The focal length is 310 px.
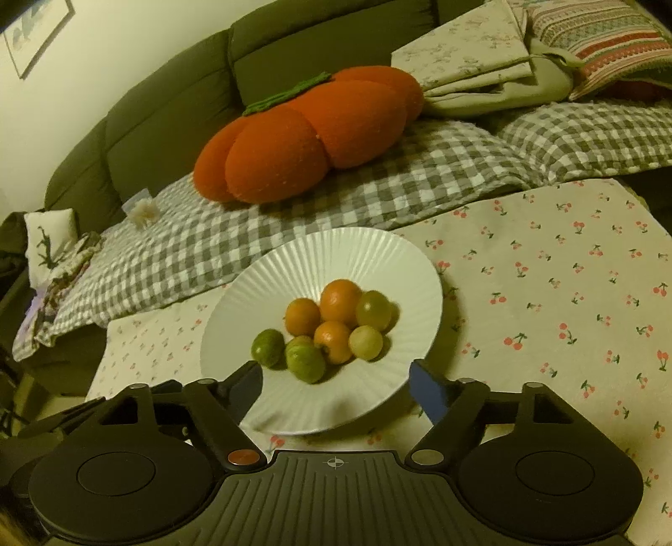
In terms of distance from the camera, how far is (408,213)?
333 mm

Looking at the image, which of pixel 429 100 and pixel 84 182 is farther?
pixel 84 182

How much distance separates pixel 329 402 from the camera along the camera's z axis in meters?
0.205

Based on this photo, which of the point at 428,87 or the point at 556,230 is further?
the point at 428,87

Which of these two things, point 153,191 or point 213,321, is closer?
point 213,321

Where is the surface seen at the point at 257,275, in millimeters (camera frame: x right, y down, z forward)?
(-85, -16, 326)

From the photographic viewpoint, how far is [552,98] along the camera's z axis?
0.338 meters

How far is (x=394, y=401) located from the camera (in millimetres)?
214

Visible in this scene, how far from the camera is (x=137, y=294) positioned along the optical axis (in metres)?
0.444

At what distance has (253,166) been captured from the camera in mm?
334

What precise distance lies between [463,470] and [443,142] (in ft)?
1.355

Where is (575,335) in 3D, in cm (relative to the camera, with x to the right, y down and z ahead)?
(18.0, 3.5, 18.5)

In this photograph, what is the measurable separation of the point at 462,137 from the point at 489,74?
0.146 meters

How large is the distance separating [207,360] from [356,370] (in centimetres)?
13.1

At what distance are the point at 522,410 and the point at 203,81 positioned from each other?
3.369 ft

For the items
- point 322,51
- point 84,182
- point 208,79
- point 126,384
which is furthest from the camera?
point 84,182

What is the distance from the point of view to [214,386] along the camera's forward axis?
0.325 ft

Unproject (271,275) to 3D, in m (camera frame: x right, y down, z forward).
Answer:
(-0.069, -0.016, 0.325)

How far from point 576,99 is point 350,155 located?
0.408 metres

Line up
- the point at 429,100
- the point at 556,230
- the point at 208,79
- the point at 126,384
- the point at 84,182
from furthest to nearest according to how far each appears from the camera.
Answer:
the point at 84,182, the point at 208,79, the point at 429,100, the point at 126,384, the point at 556,230

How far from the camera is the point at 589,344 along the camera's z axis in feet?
0.573

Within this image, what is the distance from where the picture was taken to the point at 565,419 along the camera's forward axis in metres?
0.064

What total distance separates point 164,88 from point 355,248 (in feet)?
3.107
